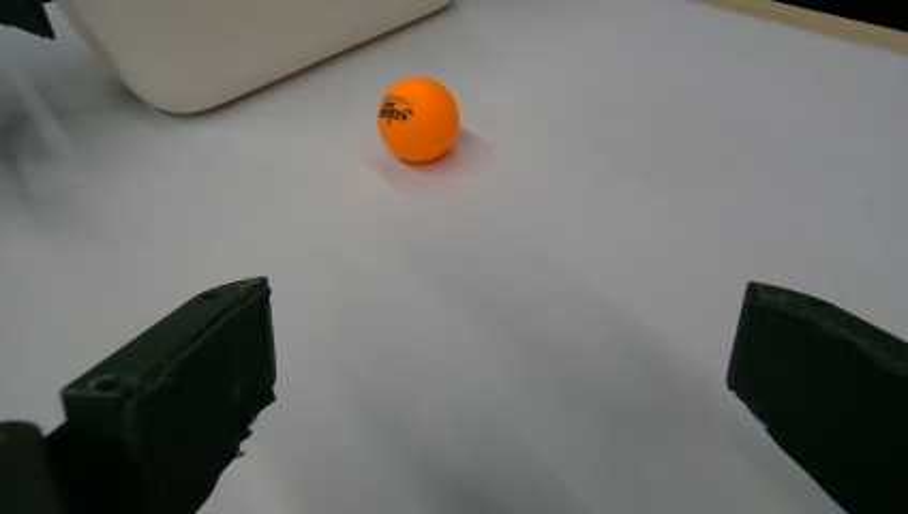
Input: How far off is the orange ball from whoever took this picture? (in centimetres) Reply in plain English.
Output: Approximately 21.2 cm.
Input: Tell me how wide the orange ball is. (in centimetres) Reply in plain English.
Output: Approximately 3.8 cm.
Input: How far is the bin near column 245, row 43 located from the orange ball near column 416, row 118? (in centimetres) Reply in plain English.
Output: The distance is about 13.0 cm.
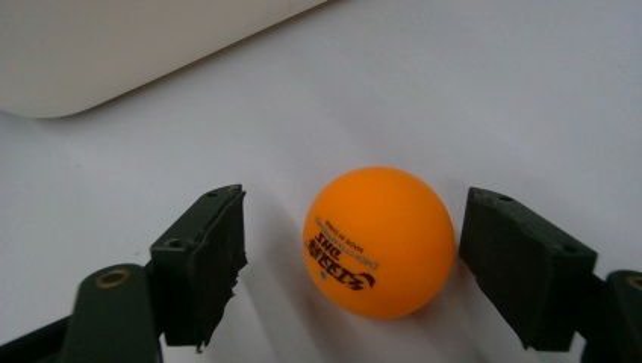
Input: How far off is the orange ball from whoever took this picture? (in centimetres) Reply in plain English.
Output: Approximately 7.3 cm.
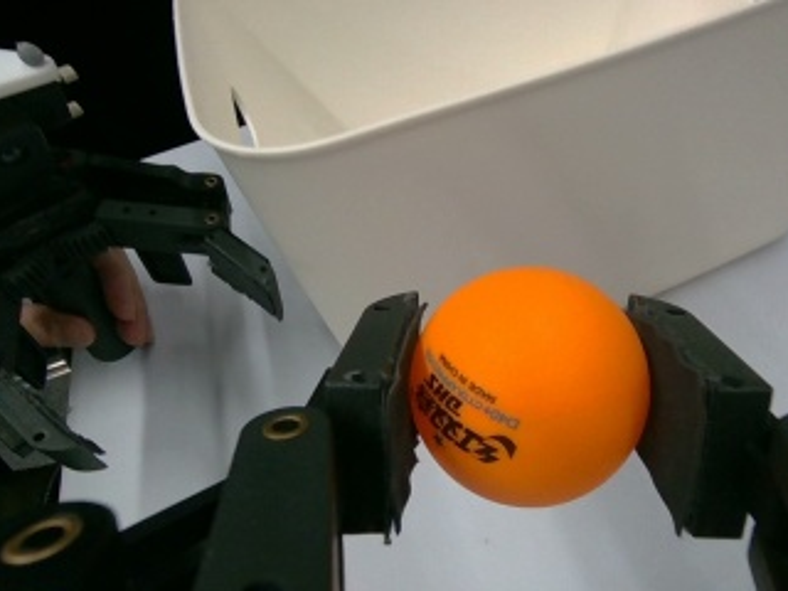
Input: How far off is the orange ping-pong ball from whoever took this picture? (in centimetres) Reply in plain English.
Output: Approximately 6.3 cm.
